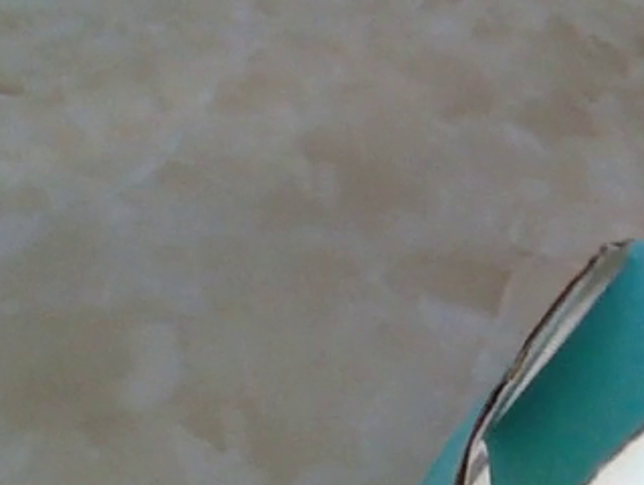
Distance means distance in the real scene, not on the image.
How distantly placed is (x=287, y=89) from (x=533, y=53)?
0.109 meters

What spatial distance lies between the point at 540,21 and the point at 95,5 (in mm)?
176

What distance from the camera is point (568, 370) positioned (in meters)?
0.100

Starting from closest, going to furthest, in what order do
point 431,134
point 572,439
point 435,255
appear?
point 572,439
point 435,255
point 431,134

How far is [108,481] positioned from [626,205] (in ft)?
0.664

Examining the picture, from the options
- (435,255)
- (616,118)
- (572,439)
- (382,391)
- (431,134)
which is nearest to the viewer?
(572,439)

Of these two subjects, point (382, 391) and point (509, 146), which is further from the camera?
point (509, 146)

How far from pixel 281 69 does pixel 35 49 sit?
79mm

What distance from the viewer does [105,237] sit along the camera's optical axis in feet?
0.777

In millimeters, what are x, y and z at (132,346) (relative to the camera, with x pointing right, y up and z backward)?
(-51, -28, -221)

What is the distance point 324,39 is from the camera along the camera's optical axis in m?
0.298

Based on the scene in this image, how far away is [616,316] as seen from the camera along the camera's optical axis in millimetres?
95

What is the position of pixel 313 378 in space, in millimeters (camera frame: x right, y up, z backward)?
(-2, -39, -226)

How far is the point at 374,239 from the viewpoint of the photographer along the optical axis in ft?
0.839

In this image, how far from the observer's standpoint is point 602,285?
98mm

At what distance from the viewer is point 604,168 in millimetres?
295

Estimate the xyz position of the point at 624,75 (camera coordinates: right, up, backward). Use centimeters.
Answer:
(12.8, 7.1, -32.7)

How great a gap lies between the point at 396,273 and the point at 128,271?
3.16 inches

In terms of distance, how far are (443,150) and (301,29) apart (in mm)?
69

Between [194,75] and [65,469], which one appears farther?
[194,75]

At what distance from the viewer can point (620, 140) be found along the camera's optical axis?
30.6cm

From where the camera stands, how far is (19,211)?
236 millimetres

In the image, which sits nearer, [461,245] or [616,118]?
[461,245]
